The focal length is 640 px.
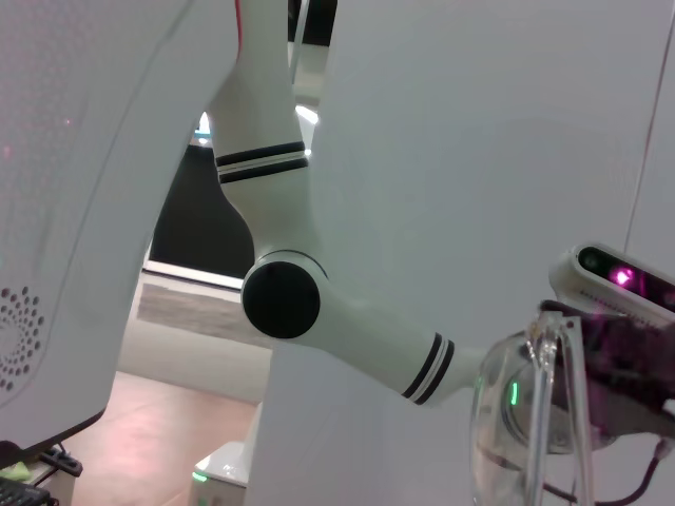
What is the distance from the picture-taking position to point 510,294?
76.0 cm

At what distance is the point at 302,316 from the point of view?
478 mm

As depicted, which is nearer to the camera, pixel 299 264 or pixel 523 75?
pixel 299 264

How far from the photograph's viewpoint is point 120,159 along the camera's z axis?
293 millimetres

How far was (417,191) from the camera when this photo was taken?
2.624ft

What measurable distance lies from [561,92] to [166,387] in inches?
129.77

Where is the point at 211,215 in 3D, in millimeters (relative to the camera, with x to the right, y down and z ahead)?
(-958, -283, 4587)

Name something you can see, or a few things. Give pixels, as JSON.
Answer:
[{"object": "glasses", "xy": [526, 422]}]

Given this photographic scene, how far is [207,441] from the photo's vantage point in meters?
2.953

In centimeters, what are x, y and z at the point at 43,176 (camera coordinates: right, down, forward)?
(-11.3, -2.9, 24.2)

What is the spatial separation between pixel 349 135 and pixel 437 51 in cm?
15.1

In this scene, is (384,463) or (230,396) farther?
(230,396)

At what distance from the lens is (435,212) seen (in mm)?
791

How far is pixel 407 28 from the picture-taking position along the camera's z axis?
82.0 cm

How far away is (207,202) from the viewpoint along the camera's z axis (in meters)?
4.602

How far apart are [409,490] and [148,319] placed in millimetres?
3916

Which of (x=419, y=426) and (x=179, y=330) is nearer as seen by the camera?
(x=419, y=426)

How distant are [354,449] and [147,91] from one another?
1.911ft
